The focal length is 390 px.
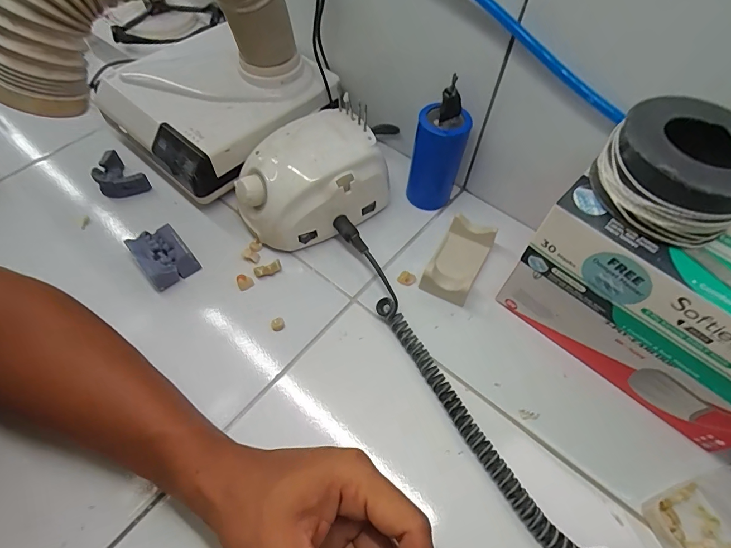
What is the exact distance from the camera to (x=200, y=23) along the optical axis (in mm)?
505

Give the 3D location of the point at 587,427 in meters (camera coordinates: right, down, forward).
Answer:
(0.188, 0.130, 0.334)

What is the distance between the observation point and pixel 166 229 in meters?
0.386

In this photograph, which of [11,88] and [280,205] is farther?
[280,205]

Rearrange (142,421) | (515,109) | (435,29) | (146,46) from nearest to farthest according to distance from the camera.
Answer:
(142,421) < (515,109) < (146,46) < (435,29)

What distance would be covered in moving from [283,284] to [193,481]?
0.651ft

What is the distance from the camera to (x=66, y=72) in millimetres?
272

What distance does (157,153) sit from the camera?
396 millimetres

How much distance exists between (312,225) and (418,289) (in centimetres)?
12.0

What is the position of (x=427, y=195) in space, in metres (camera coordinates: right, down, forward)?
(0.068, -0.087, 0.435)

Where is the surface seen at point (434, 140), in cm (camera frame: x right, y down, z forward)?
(6.7, -13.0, 38.6)

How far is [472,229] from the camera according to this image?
399 millimetres

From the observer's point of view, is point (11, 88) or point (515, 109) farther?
point (515, 109)

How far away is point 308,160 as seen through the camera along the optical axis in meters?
0.389

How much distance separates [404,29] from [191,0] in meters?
0.266

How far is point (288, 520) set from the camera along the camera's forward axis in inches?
8.52

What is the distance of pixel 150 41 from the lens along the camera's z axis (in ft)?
1.514

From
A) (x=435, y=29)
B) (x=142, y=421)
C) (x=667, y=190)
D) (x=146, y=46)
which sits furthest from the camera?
(x=435, y=29)

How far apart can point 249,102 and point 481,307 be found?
315 mm

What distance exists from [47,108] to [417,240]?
322 mm

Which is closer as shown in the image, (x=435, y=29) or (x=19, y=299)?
(x=19, y=299)

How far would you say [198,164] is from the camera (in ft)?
1.234

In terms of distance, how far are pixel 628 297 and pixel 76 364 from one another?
361 millimetres
